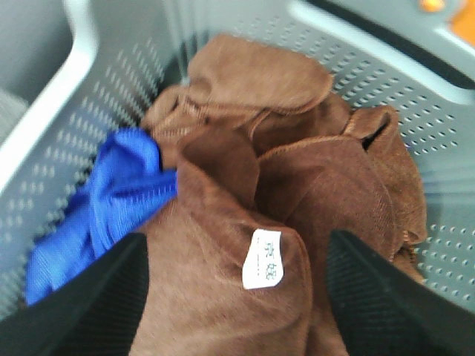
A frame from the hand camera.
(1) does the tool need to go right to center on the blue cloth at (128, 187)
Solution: Nope
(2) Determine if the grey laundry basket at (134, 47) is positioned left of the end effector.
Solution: Yep
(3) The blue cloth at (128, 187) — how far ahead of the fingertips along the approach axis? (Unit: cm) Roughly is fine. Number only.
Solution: 11
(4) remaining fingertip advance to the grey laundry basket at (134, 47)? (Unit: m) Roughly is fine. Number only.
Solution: 0.11
